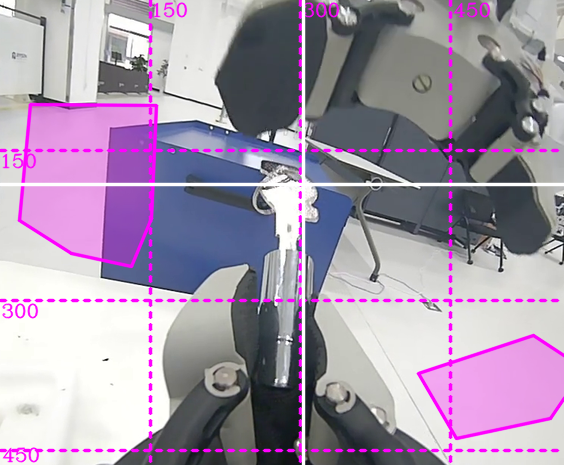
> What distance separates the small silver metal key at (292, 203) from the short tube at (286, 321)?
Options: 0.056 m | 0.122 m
0.056 m
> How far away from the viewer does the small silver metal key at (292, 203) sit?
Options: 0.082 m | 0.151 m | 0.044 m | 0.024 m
0.151 m
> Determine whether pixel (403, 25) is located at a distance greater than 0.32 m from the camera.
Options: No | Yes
No
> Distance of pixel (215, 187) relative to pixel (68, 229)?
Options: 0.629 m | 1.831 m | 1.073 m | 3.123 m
1.831 m
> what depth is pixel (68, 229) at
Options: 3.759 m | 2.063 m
2.063 m
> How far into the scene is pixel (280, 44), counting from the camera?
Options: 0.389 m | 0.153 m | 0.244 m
0.153 m
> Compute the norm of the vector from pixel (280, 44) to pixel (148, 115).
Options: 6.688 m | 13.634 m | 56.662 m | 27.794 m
6.688 m
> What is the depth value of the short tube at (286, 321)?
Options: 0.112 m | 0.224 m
0.112 m
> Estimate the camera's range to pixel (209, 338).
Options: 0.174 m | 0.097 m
0.097 m
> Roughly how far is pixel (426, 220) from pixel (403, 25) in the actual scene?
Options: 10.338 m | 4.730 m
4.730 m
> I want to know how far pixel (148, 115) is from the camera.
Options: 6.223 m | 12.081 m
6.223 m
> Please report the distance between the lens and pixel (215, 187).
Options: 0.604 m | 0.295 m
0.604 m
